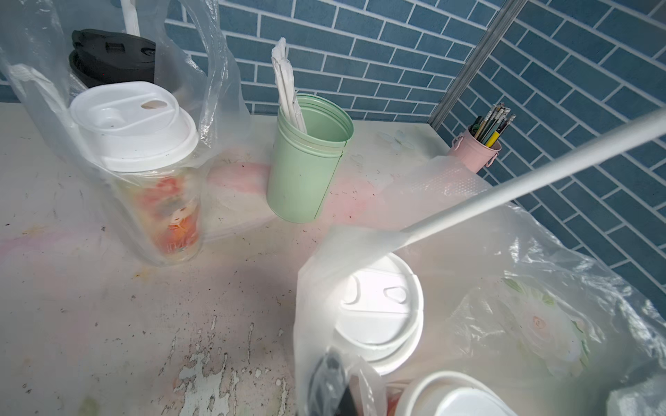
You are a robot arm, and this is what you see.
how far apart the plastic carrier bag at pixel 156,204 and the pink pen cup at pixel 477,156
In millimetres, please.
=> roughly 653 millimetres
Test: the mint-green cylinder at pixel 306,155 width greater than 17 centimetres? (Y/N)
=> N
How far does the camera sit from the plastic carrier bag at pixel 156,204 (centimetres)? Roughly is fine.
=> roughly 21 centimetres
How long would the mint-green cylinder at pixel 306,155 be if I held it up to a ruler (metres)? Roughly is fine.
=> roughly 0.18 metres
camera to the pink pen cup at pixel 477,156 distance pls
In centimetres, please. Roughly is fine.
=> roughly 57 centimetres
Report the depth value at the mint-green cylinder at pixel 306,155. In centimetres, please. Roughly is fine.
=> roughly 31 centimetres
